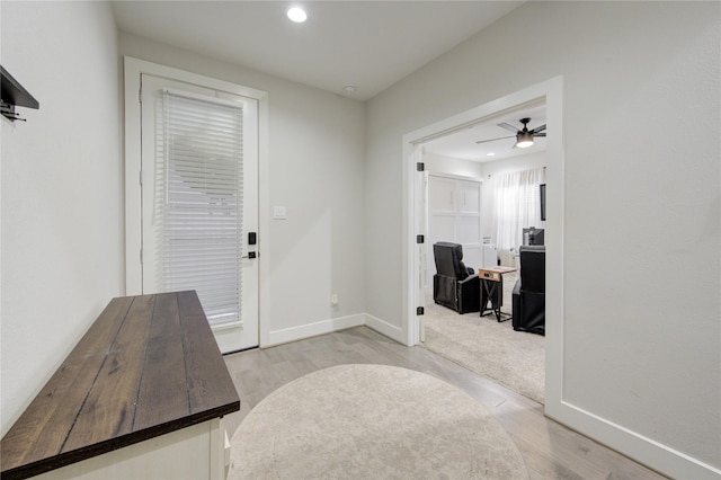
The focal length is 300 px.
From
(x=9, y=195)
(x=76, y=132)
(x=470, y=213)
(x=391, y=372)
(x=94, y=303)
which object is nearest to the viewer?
(x=9, y=195)

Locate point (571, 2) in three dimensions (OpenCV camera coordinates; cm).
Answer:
(124, -140, 176)

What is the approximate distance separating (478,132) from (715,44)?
11.4 feet

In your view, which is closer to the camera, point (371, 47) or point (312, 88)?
point (371, 47)

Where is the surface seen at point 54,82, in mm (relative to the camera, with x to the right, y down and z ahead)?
(-1003, -515, 982)

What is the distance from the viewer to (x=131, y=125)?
92.4 inches

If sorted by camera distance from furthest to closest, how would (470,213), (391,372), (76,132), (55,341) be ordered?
(470,213)
(391,372)
(76,132)
(55,341)

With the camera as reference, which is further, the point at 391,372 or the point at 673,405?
the point at 391,372

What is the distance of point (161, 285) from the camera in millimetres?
2486

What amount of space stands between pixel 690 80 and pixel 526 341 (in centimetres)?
253

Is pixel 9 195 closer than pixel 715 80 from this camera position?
Yes

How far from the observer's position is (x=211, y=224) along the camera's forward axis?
2.66 meters

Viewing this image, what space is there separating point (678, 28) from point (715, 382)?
1.63 m

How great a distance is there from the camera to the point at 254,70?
288 centimetres

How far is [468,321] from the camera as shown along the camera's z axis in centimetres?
385

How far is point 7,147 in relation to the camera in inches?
26.3

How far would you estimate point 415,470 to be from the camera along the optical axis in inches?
57.9

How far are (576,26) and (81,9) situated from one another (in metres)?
2.52

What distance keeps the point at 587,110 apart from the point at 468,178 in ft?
16.3

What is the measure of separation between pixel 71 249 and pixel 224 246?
5.39 ft

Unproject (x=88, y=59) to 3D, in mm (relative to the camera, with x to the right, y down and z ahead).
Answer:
(-1279, -850, 1408)

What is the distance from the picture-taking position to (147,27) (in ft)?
7.48

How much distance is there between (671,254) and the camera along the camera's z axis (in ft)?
4.72
